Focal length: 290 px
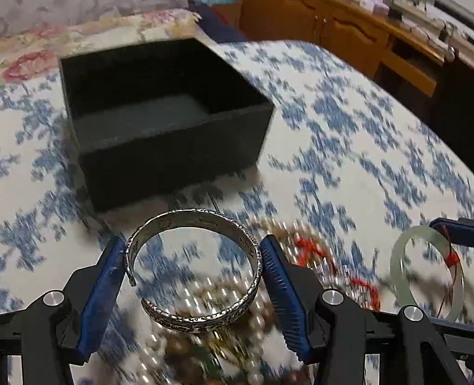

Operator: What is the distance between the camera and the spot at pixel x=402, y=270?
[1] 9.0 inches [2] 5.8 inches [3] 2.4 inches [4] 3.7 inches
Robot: [2]
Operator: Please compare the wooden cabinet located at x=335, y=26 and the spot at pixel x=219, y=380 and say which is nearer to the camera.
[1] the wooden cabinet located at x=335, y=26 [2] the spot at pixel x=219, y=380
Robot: [2]
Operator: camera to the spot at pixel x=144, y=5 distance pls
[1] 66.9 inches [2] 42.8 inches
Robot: [1]
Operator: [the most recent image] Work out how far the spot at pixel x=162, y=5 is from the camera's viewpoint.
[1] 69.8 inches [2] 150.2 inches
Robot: [1]
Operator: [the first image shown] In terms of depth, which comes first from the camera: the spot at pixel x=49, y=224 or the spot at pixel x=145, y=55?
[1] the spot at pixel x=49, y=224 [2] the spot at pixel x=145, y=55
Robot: [1]
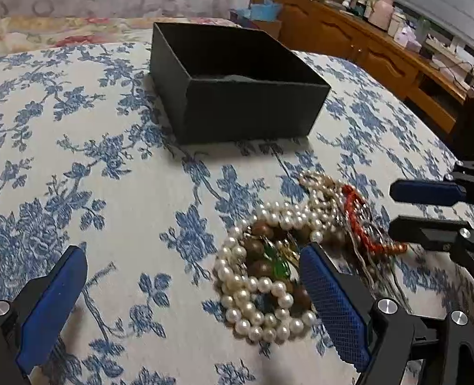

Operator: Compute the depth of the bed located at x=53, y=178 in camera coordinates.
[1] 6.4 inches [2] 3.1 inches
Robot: [1]
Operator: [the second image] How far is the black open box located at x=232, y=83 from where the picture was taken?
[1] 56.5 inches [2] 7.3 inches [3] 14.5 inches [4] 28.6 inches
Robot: [2]
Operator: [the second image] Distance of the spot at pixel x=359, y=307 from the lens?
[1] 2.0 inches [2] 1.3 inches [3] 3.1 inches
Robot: [3]
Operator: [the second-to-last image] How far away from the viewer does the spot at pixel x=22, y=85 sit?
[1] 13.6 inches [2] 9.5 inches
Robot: [2]
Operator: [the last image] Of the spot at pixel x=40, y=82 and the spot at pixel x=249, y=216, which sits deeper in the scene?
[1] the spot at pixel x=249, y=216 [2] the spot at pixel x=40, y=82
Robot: [2]
